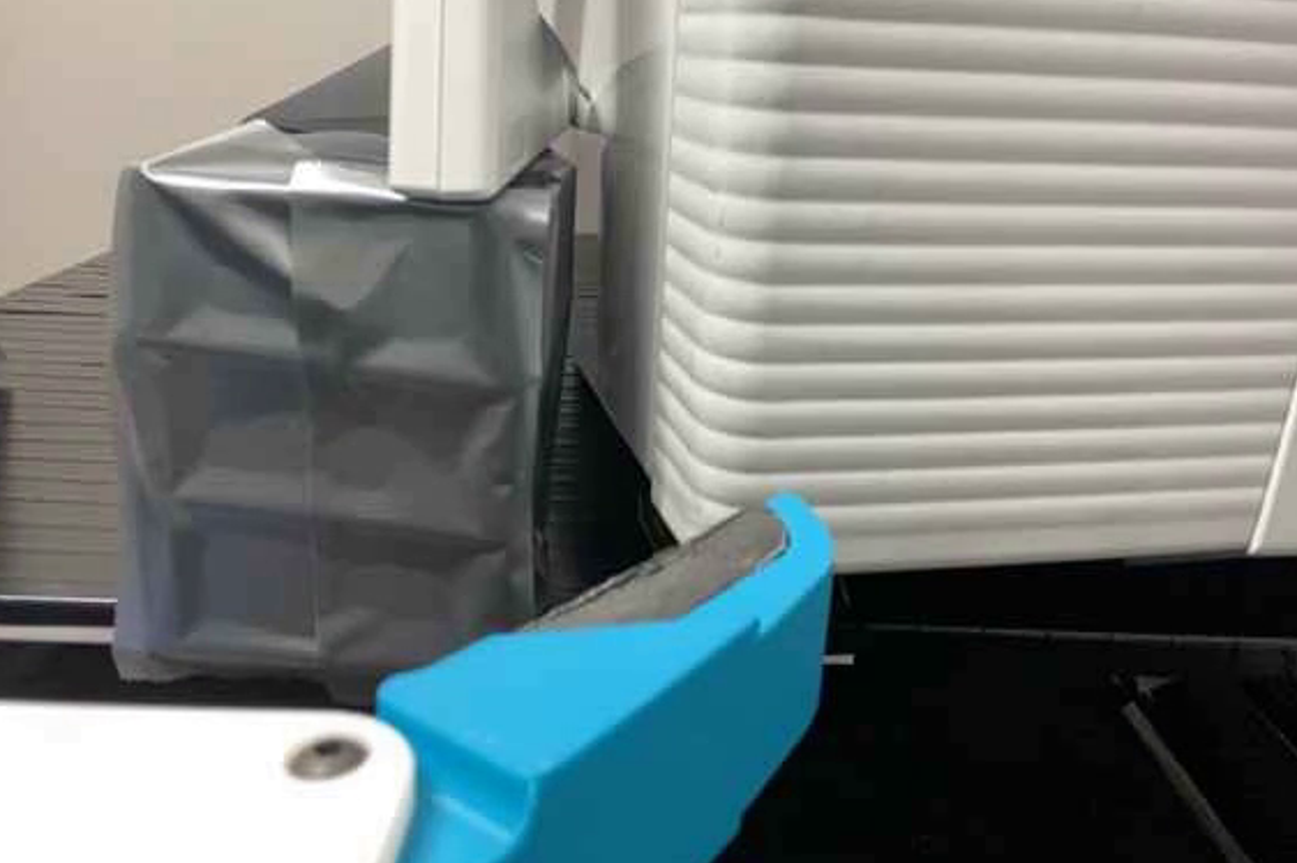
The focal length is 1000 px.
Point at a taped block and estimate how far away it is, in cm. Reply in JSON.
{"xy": [333, 418], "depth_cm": 21.1}
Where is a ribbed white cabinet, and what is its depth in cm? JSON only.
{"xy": [1000, 185], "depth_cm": 18.2}
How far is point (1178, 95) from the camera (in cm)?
17.9
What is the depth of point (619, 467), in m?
0.331
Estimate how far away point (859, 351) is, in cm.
19.1
